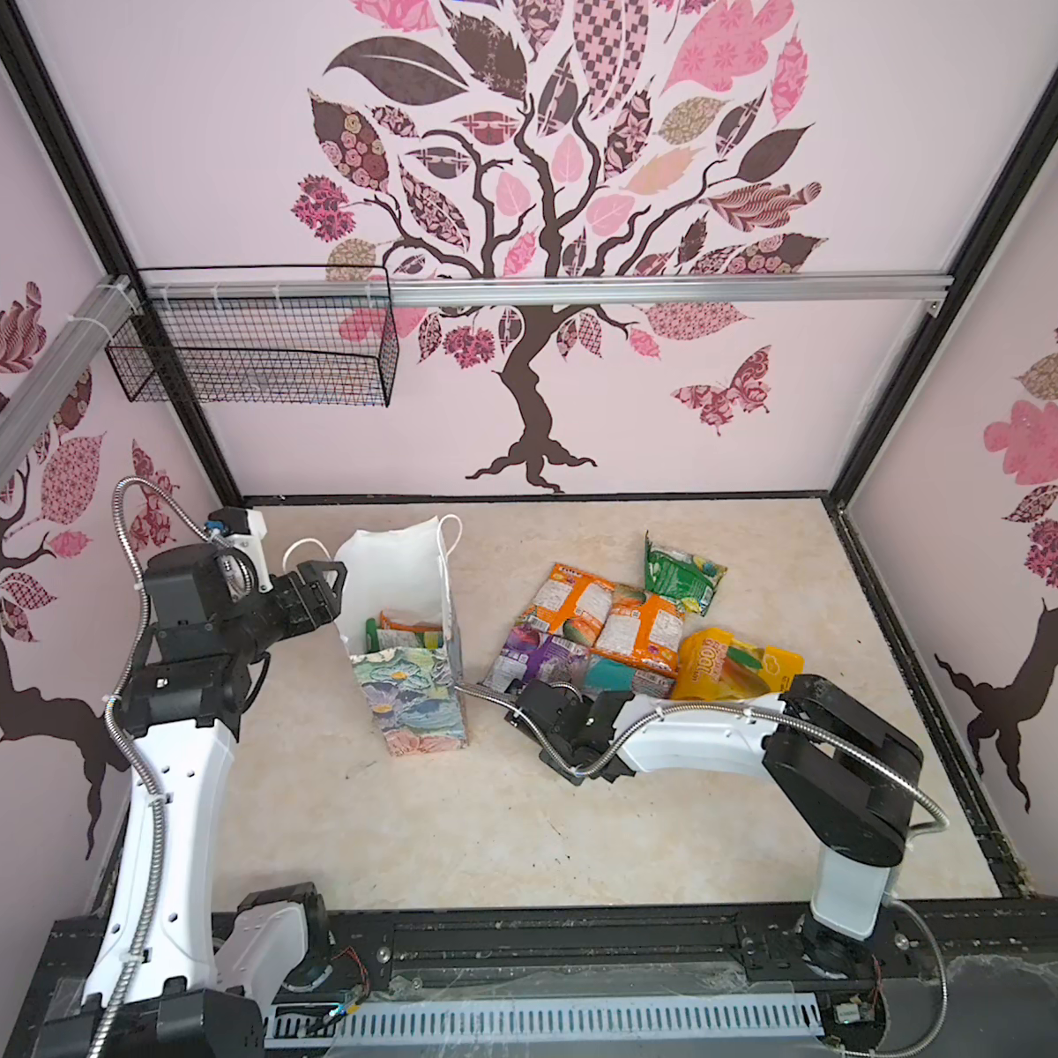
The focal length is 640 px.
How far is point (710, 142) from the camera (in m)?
0.814
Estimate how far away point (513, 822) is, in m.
0.857
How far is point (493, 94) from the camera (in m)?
0.764
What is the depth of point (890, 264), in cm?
96.0
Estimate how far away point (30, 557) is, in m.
0.746
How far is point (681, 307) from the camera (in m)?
1.001
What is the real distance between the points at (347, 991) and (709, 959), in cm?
41.8
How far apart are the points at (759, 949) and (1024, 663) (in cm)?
51.6
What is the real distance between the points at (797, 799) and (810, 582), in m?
0.688
